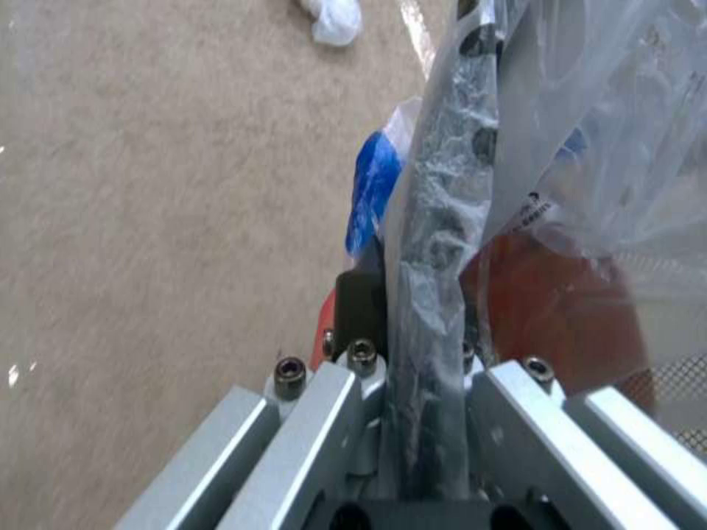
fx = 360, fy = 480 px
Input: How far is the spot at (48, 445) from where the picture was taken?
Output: 0.319 m.
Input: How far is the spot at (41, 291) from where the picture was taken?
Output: 0.351 m.
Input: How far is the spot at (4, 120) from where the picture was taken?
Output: 0.389 m.
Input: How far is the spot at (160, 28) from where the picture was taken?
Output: 0.481 m.
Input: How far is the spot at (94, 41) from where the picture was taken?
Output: 0.447 m.
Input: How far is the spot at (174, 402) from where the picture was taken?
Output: 0.359 m.
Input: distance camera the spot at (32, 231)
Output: 0.364 m.
